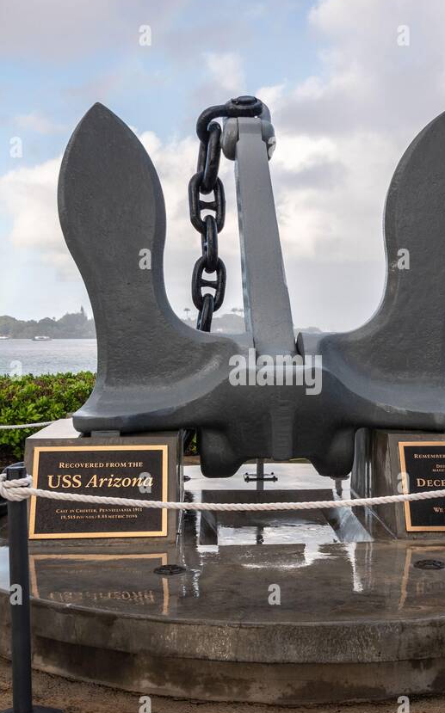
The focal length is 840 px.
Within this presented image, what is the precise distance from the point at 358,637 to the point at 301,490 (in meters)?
2.74

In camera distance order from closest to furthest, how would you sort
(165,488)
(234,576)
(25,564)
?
(25,564), (234,576), (165,488)

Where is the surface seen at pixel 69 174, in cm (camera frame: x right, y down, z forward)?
(-72, -86, 412)

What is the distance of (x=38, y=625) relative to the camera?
2.94 metres

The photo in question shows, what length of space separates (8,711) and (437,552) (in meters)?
1.91

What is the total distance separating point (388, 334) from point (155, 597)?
2046 mm

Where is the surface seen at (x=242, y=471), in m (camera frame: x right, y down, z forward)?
(0.15, 0.86, 6.25)

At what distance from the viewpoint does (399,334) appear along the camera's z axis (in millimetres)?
4378

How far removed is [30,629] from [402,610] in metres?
1.23

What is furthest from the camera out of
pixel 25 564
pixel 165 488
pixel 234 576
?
pixel 165 488

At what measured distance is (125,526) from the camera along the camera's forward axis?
380 centimetres

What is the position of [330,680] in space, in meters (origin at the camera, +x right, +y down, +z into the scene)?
(0.35, 1.05, 2.65)

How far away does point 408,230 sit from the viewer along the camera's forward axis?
4.25 m

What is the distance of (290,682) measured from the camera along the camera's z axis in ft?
8.70

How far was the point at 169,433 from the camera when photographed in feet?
13.6

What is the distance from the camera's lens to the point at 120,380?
4324 mm

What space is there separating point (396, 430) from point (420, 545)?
71 centimetres

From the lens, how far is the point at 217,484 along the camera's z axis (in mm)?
5586

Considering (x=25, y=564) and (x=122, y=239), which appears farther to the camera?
(x=122, y=239)

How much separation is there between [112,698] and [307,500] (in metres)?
2.58

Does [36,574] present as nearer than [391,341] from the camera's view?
Yes

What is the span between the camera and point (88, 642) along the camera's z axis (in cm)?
282

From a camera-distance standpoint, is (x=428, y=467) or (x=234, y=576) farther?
(x=428, y=467)
